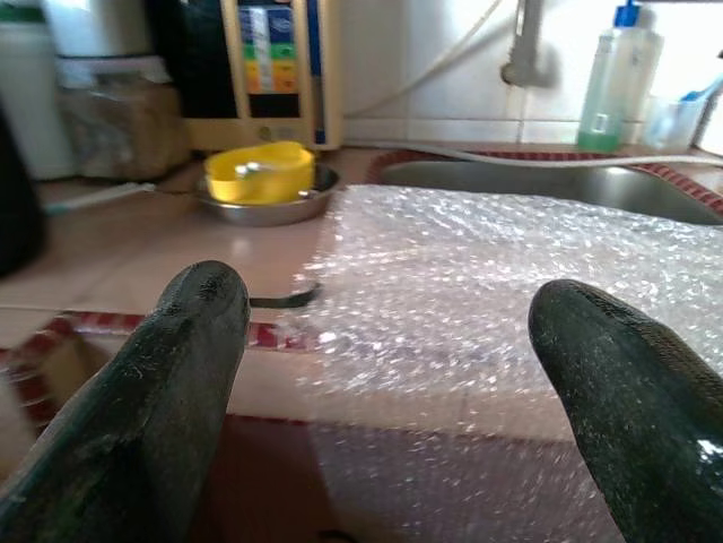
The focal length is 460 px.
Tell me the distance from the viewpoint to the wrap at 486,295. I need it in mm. About 305 mm
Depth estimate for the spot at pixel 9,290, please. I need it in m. About 0.367 m
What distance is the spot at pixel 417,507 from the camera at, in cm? About 39.6 cm
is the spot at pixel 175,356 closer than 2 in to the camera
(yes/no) No
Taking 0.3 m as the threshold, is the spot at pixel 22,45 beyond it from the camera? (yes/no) Yes
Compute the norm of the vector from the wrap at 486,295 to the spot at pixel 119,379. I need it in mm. About 269 mm
